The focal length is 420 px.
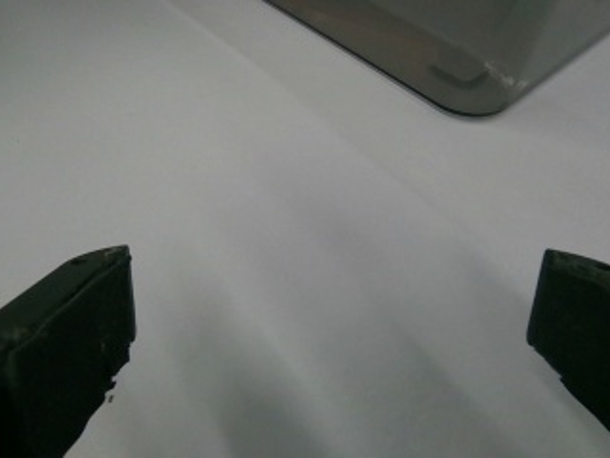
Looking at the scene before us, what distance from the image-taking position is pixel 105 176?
165mm

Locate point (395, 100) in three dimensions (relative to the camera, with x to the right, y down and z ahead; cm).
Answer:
(4.0, -5.8, 18.6)

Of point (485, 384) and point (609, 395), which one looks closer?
point (609, 395)

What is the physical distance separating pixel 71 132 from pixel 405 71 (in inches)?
6.10

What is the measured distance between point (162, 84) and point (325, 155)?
0.296 ft

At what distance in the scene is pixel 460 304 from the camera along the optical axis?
133mm

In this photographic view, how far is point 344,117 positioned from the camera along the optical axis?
18.1 cm

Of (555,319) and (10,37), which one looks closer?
(555,319)

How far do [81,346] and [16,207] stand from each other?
0.126 meters

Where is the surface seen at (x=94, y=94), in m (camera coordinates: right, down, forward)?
(-0.101, -0.064, 0.194)

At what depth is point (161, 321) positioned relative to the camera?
13.1 cm

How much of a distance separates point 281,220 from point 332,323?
0.140 feet

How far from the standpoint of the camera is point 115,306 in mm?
72

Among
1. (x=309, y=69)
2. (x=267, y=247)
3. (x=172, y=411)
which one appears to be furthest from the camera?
(x=309, y=69)

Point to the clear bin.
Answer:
(477,48)

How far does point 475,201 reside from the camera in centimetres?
15.6

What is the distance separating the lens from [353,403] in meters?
0.117

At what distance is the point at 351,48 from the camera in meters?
0.206
